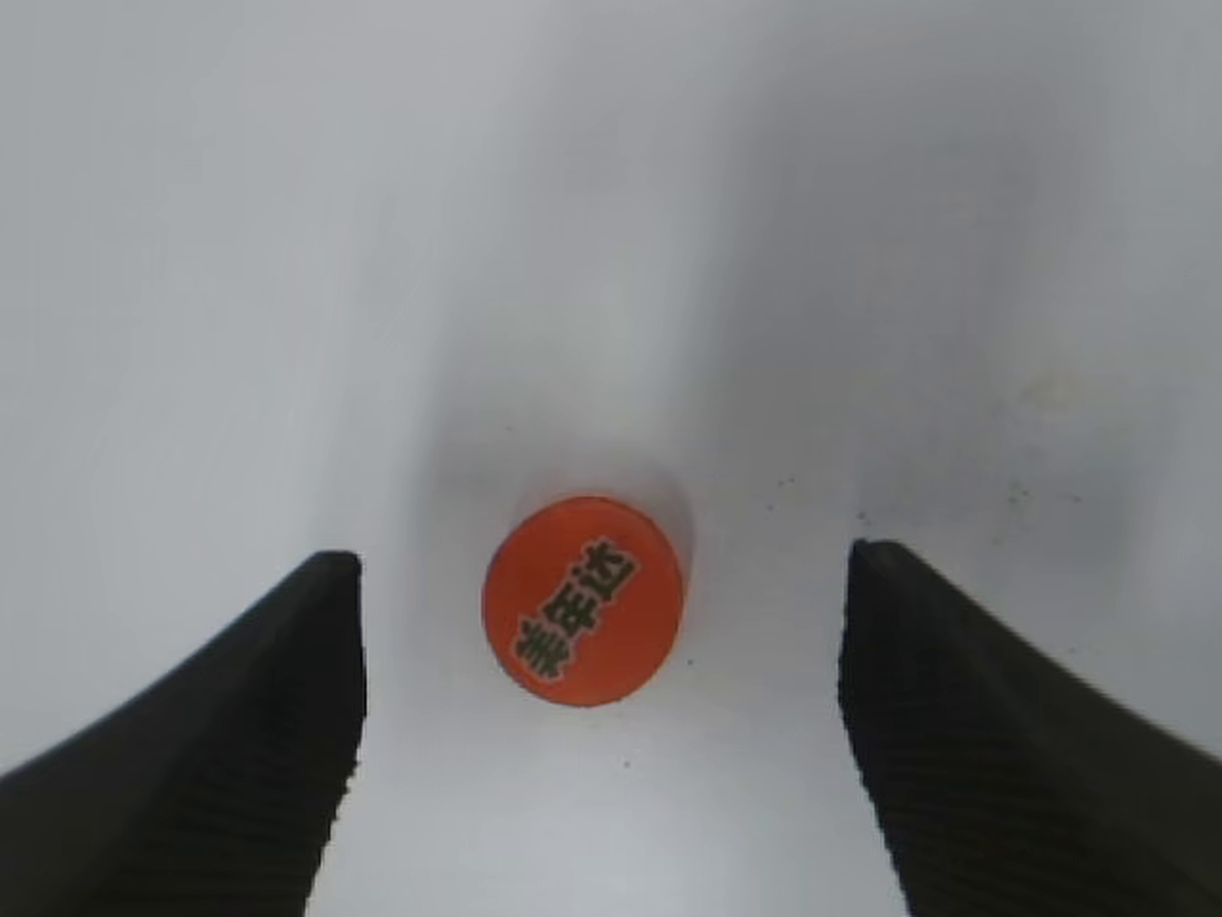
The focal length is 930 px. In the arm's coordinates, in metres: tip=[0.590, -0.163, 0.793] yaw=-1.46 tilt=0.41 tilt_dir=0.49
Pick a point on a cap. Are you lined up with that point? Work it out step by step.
Cap: at (583, 598)
Going straight down, the gripper lands at: (623, 586)
Offset right in the image: about -0.005 m
Offset up in the image: about -0.001 m
Image right, in the arm's axes = (cos(yaw), sin(yaw)) = (cos(-1.46), sin(-1.46)) = (0.111, -0.994)
Image up, in the arm's axes = (-sin(yaw), cos(yaw)) = (0.994, 0.111)
Move = offset right * image right + offset up * image up = -0.005 * (0.111, -0.994) + (-0.001) * (0.994, 0.111) = (-0.002, 0.005) m
Goal = tip + move = (0.590, -0.163) + (-0.002, 0.005) = (0.588, -0.158) m
Distance to move = sqrt((-0.002)^2 + 0.005^2) = 0.005 m
Lined up (within 0.02 m)? 0.005 < 0.02, so yes
